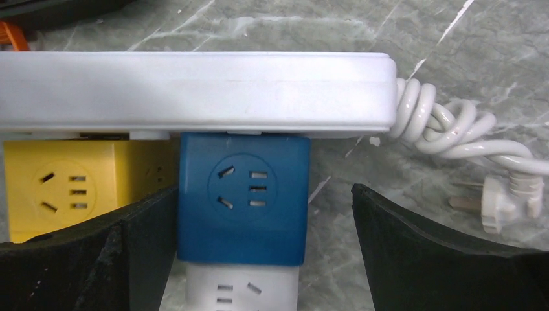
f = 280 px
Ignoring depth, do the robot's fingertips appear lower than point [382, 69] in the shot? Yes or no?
Yes.
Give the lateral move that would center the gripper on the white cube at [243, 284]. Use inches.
Compared with the fingertips, the white cube at [243, 284] sits off to the side by 0.4 inches left.
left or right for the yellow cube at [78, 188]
To center on the yellow cube at [78, 188], the arm must translate left.
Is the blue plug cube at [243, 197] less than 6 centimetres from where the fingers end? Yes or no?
yes
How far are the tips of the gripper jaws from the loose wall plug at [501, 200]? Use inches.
From the fingertips, the distance to the loose wall plug at [501, 200] comes to 4.7 inches.
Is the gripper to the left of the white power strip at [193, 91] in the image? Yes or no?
no
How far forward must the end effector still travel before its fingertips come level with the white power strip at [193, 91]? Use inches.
Along the tool axis, the white power strip at [193, 91] sits beyond the tool tip by 0.3 inches.
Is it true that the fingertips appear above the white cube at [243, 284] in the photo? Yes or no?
Yes.
